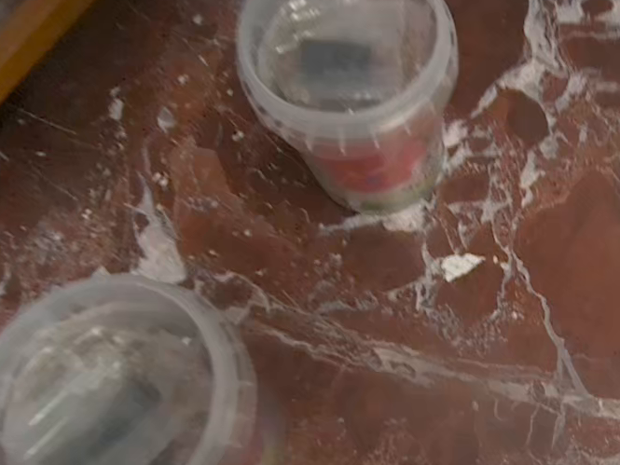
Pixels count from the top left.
Operator: distance from camera to pixel 238,365 (centimeters)? Reply in plain English.
Robot: Seen from the camera, pixel 238,365 lies at a depth of 17.9 centimeters.
Operator: distance from camera to pixel 81,184 (centimeters)? Reply in plain English.
Robot: Seen from the camera, pixel 81,184 lies at a depth of 29.8 centimeters.
Operator: distance from camera to pixel 508,401 (centimeters)? Reply in plain English.
Robot: Seen from the camera, pixel 508,401 lies at a depth of 21.2 centimeters.
Operator: distance from camera to pixel 298,63 (centimeters)? Reply in plain English.
Robot: Seen from the camera, pixel 298,63 lies at a depth of 21.9 centimeters.
Operator: distance from camera to pixel 81,105 (centimeters)? Reply in plain English.
Robot: Seen from the camera, pixel 81,105 lies at a depth of 31.5 centimeters.
Operator: distance from camera to pixel 416,339 (centimeters)? Reply in plain English.
Robot: Seen from the camera, pixel 416,339 lies at a depth of 23.2 centimeters.
Operator: Give the 3D distance separating pixel 298,63 and pixel 81,105. (in centimeters) Reply in plain English.
Robot: The distance from pixel 298,63 to pixel 81,105 is 13.0 centimeters.
Operator: What's the depth of pixel 595,248 in this frame (centimeters)? Reply in plain English.
Robot: The camera sees pixel 595,248 at a depth of 22.7 centimeters.
